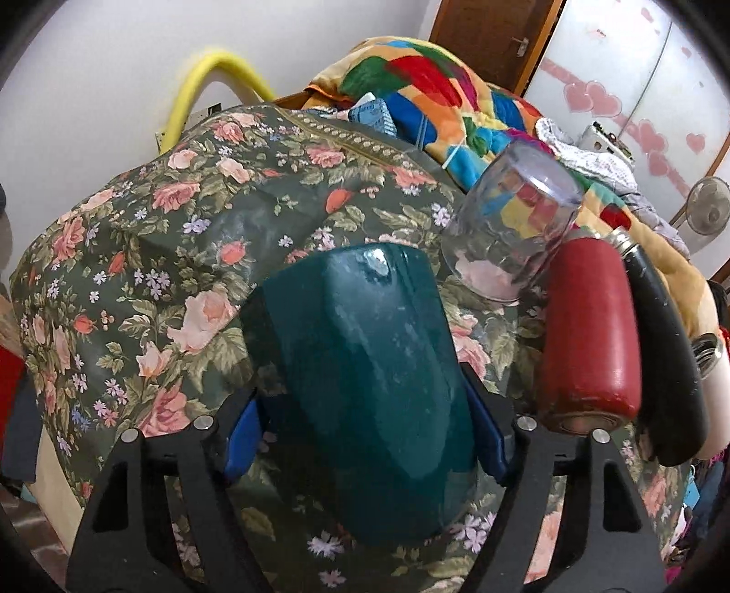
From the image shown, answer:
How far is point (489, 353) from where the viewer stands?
0.482 ft

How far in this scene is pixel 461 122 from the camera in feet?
1.500

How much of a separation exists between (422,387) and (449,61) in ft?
2.591

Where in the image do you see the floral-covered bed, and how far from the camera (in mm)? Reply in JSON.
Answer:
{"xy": [151, 255], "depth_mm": 171}

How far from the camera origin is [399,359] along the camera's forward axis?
71mm

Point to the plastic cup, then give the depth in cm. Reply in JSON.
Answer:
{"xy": [365, 365], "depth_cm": 6.8}

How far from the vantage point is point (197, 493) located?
0.045 metres

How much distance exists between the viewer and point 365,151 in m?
0.377

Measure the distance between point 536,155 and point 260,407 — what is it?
0.600ft

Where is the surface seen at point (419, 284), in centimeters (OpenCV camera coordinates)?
(1.6, -0.3, 8.2)

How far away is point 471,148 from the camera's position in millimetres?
505

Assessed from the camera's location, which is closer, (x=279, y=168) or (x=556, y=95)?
(x=279, y=168)

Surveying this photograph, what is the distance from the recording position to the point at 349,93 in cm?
48.6

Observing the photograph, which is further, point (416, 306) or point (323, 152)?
point (323, 152)

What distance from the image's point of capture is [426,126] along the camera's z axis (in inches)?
15.86

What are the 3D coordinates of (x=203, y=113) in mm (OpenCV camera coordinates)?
(-662, -737, 825)

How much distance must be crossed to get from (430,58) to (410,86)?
0.173m

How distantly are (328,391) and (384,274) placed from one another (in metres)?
0.034

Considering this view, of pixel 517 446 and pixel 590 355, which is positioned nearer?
pixel 517 446
